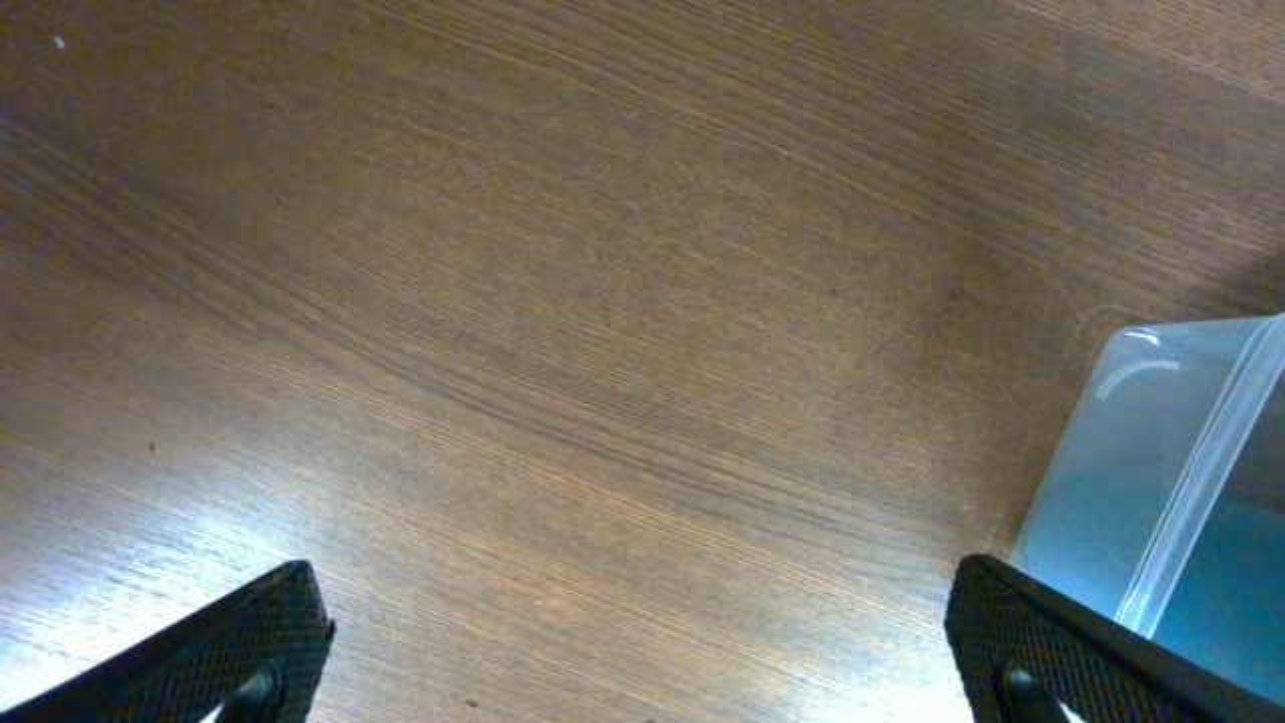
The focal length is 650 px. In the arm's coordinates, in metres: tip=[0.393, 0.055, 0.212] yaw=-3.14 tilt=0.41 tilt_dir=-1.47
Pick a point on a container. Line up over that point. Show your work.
Container: pixel (1153, 531)
Spot straight below the gripper: (659, 412)
Gap right in the picture ≈ 0.162 m
Gap up in the picture ≈ -0.023 m
Picture right, in the arm's axes = (cos(yaw), sin(yaw)) = (cos(-3.14), sin(-3.14)) = (-1.000, -0.002)
Picture up, in the arm's axes = (-sin(yaw), cos(yaw)) = (0.002, -1.000)
Move = gap right × picture right + gap up × picture up = 0.162 × (-1.000, -0.002) + (-0.023) × (0.002, -1.000) = (-0.162, 0.023) m
New position = tip + move = (0.393, 0.055) + (-0.162, 0.023) = (0.231, 0.078) m
Distance to move = √((-0.162)² + 0.023²) = 0.164 m
Already lined up (within 0.02 m)? 0.164 ≥ 0.02, so no
